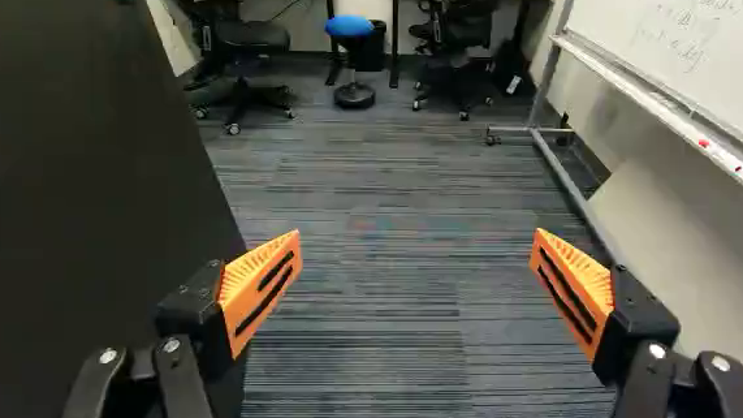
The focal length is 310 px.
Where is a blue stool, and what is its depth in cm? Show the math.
Position in the image: (349, 30)
Endpoints: (349, 16), (351, 107)
Size in pixels = sqrt((351 - 349)**2 + (107 - 16)**2) = 91 px
True size ~ 60.3 cm
Distance = focal length * true size / size in pixels = 310 * 60.3 / 91 = 205.4 cm
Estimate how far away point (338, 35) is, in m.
2.01
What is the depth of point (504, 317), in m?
1.10
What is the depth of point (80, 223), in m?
0.41
